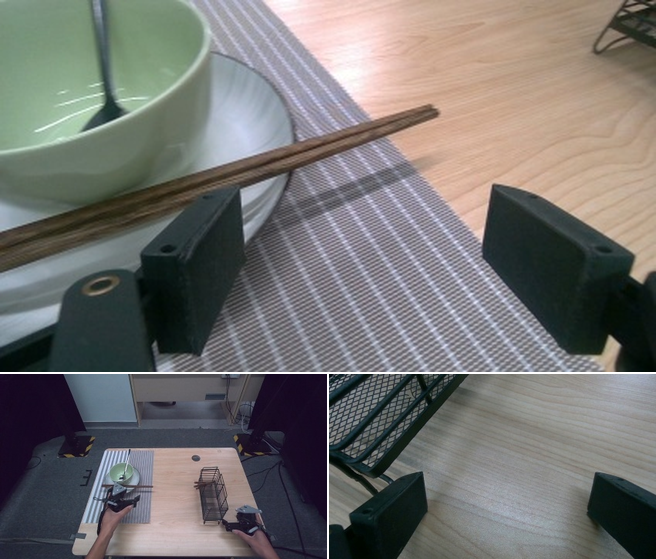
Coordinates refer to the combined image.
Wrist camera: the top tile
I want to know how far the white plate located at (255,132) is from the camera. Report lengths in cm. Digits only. 19.3
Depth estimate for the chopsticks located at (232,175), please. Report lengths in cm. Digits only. 14.6
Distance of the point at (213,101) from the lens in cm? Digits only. 20.1
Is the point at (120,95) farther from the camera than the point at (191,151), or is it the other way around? point at (120,95)
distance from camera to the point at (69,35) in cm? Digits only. 17.1
